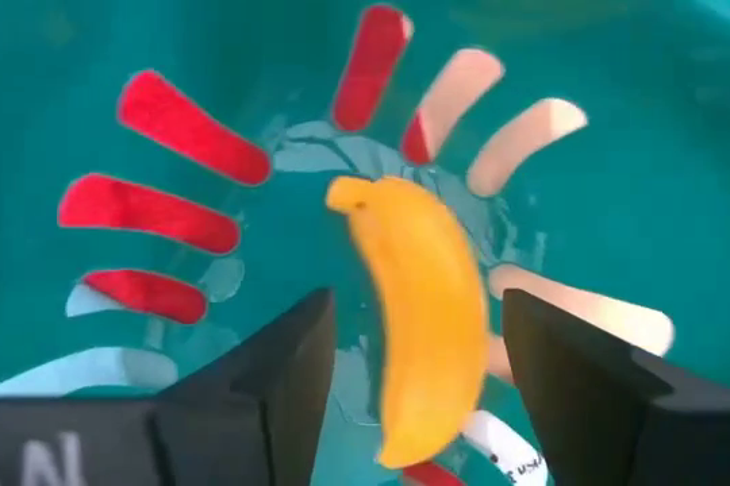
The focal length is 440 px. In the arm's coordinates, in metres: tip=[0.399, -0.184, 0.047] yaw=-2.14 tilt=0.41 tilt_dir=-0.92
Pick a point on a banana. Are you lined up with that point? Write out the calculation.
Banana: pixel (407, 234)
Spot straight below the gripper: (398, 308)
Gap right in the image ≈ 0.002 m
Gap up in the image ≈ 0.021 m
Image right, in the arm's axes = (cos(yaw), sin(yaw)) = (cos(-2.14), sin(-2.14)) = (-0.539, -0.842)
Image up, in the arm's axes = (-sin(yaw), cos(yaw)) = (0.842, -0.539)
Move = gap right × image right + gap up × image up = 0.002 × (-0.539, -0.842) + 0.021 × (0.842, -0.539) = (0.017, -0.013) m
New position = tip + move = (0.399, -0.184) + (0.017, -0.013) = (0.416, -0.197) m
Distance to move = √(0.017² + (-0.013)²) = 0.021 m
Lined up (within 0.02 m)? 0.021 ≥ 0.02, so no
